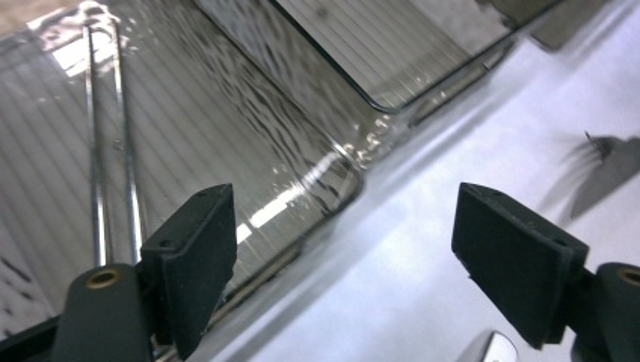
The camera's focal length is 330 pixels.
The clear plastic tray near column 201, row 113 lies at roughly 223 mm from the camera.
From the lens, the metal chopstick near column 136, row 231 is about 189 mm away.
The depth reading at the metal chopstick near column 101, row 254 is 182 mm.
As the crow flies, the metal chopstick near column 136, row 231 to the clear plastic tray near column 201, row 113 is 86 mm.
